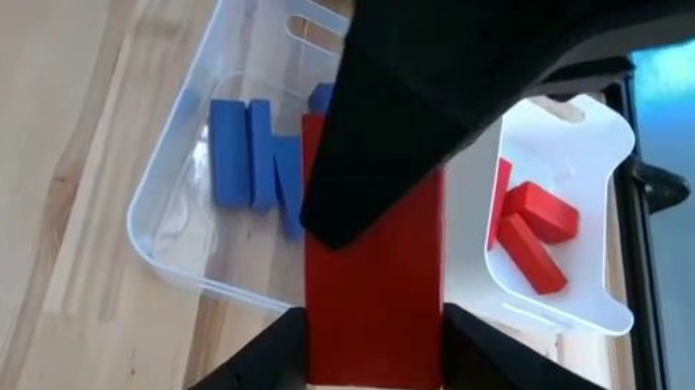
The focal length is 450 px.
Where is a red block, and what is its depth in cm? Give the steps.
Location: (550, 214)
Edges: (507, 192), (575, 234)
Size in the image = √((575 − 507)² + (234 − 192)²) = 80 px
Real size ≈ 7.0 cm
Distance from the camera = focal length × real size ÷ size in the image = 450 × 7.0 ÷ 80 = 39.4 cm
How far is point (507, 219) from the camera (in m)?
0.385
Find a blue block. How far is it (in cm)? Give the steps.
Location: (230, 143)
Edges: (226, 101), (233, 206)
Size in the image = √((233 − 226)² + (206 − 101)²) = 105 px
Real size ≈ 7.7 cm
Distance from the camera = focal length × real size ÷ size in the image = 450 × 7.7 ÷ 105 = 33.0 cm
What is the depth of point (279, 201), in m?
0.326
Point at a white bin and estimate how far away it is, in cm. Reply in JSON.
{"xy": [214, 249], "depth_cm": 30.6}
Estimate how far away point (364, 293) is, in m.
0.098
